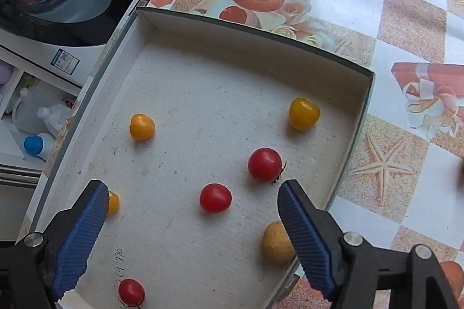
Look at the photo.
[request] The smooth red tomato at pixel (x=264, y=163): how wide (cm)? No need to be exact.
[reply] 2
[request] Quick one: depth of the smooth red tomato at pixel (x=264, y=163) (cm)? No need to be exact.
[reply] 17
